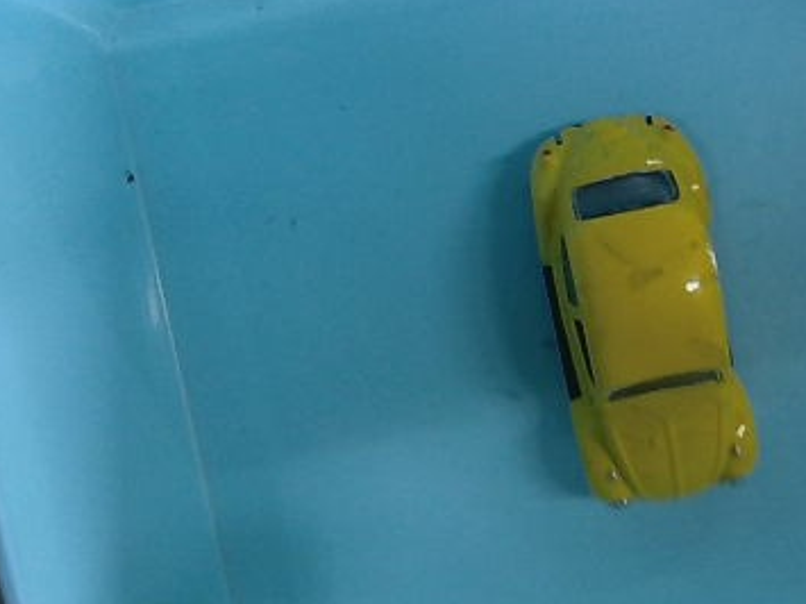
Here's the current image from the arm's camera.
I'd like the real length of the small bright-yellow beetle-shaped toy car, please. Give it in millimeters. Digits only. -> 103
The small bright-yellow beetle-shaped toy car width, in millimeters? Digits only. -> 45
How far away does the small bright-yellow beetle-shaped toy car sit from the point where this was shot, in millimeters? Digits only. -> 279
